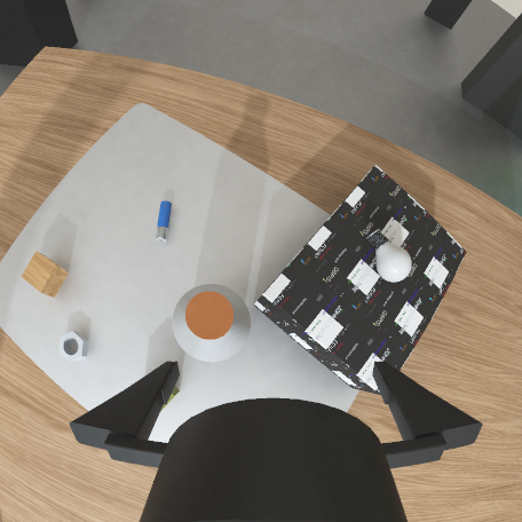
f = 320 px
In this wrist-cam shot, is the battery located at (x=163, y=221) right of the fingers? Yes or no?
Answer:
No
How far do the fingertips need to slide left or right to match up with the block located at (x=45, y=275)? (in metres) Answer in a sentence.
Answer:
Compared with the fingertips, the block located at (x=45, y=275) sits off to the side by 0.270 metres to the left.
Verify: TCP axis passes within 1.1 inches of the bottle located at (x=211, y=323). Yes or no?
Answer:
No
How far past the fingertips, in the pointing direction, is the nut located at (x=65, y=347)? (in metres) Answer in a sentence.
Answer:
Moving straight along its axis, the tool tip reaches the level of the nut located at (x=65, y=347) after 0.149 metres.
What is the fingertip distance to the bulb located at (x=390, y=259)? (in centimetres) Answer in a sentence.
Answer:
Distance from the claw tips to the bulb located at (x=390, y=259) is estimated at 19.6 centimetres.
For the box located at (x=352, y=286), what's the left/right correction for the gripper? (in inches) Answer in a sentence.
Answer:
The left-right offset of the box located at (x=352, y=286) with respect to the end effector is 3.0 inches to the right.
